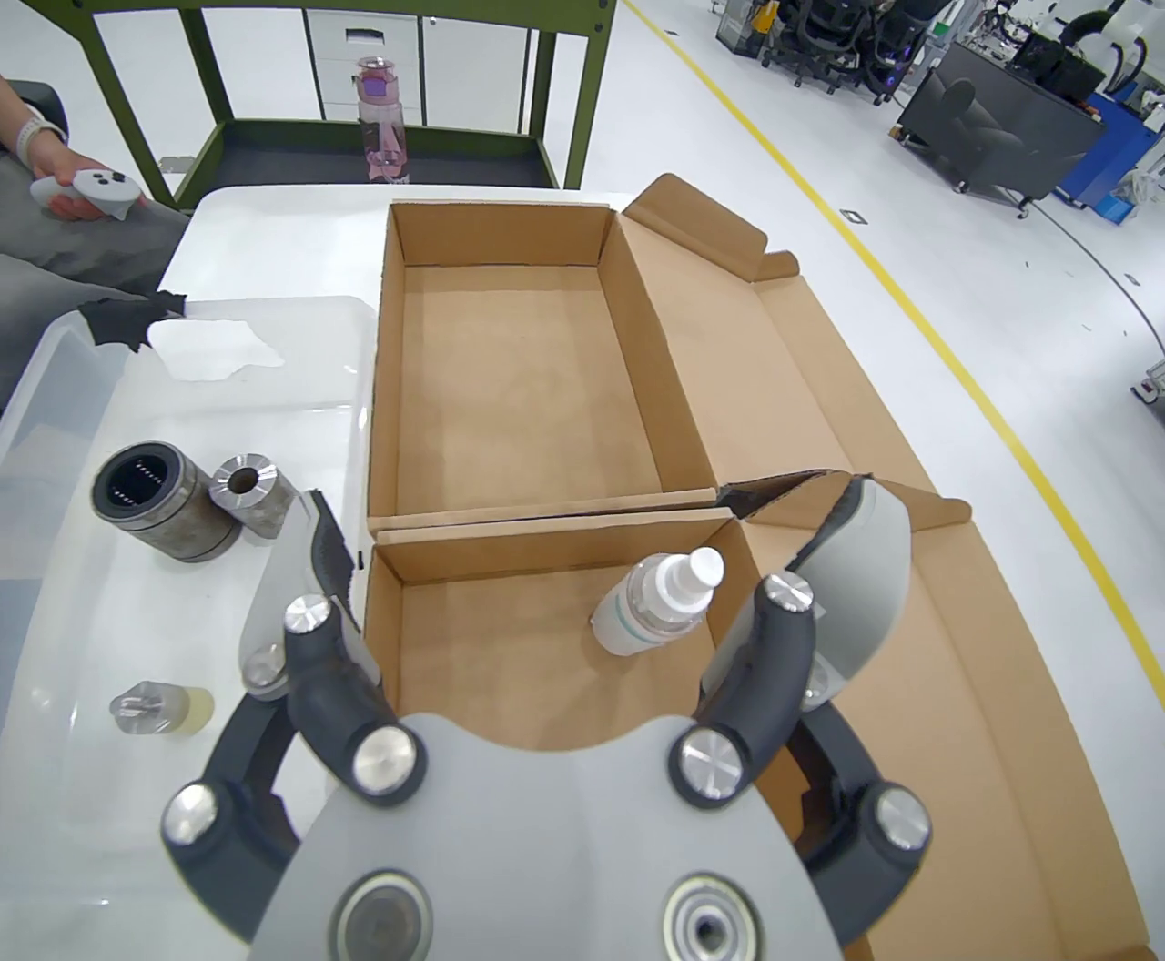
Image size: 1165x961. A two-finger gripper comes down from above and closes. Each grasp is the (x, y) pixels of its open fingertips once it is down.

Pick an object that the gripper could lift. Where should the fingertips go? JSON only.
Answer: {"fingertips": [[155, 757], [180, 664]]}

